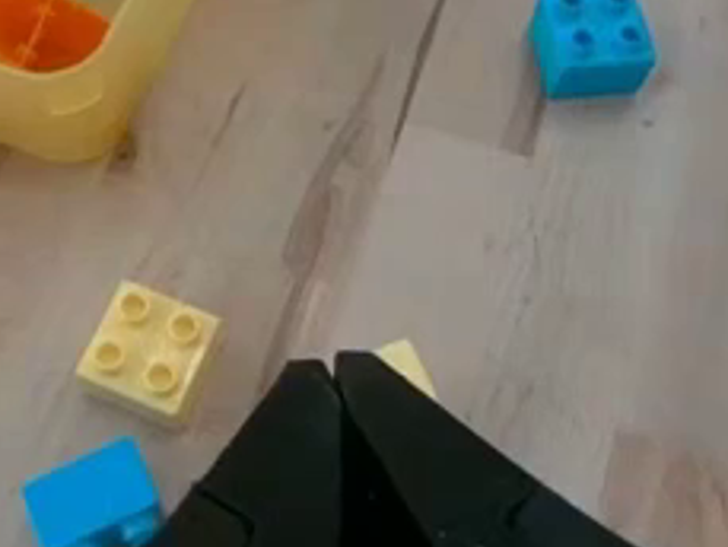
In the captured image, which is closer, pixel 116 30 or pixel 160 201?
pixel 116 30

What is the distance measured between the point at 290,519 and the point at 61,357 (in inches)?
9.96

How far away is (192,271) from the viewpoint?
12.71 inches

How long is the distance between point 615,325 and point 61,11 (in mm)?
199

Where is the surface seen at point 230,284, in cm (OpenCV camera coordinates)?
(-4.3, 0.3, 32.2)

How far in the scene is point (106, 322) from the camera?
0.960 ft

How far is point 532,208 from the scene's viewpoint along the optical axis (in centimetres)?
34.3

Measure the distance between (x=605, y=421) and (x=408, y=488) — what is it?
0.826 ft

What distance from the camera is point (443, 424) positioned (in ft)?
0.293

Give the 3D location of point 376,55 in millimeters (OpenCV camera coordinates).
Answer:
(4, -76, 360)

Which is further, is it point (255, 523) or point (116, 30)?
point (116, 30)

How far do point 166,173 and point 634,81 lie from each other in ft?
0.522

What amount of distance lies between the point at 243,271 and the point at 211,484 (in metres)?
0.251

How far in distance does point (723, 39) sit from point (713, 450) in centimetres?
14.8

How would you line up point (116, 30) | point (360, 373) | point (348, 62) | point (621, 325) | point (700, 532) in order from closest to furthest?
point (360, 373), point (116, 30), point (700, 532), point (621, 325), point (348, 62)

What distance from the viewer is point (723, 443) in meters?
0.319

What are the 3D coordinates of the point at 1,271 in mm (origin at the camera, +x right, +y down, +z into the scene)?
(-115, 0, 316)

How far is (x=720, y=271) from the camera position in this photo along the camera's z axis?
0.340 metres

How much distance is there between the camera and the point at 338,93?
0.353 m

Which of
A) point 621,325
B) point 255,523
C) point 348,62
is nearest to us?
point 255,523

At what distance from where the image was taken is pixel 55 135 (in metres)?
0.311

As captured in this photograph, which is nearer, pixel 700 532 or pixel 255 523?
pixel 255 523

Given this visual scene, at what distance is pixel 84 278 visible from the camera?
318mm
